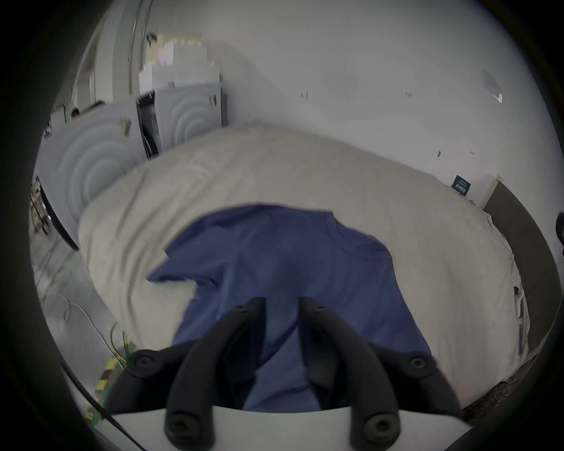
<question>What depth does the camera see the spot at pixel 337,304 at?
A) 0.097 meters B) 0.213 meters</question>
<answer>B)</answer>
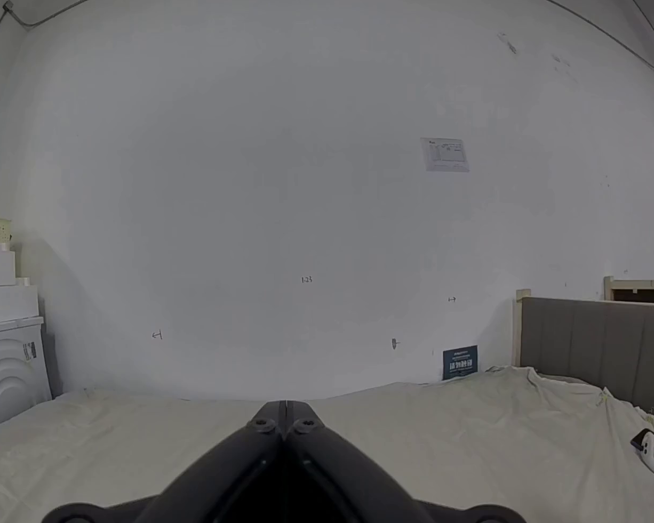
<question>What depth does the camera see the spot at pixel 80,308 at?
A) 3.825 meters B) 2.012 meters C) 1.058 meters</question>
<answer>C)</answer>
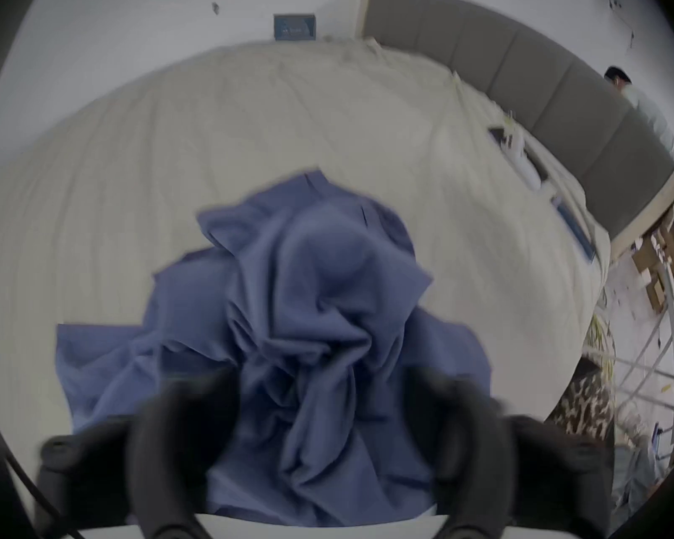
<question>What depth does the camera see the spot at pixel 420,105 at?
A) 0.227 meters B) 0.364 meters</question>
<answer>B)</answer>
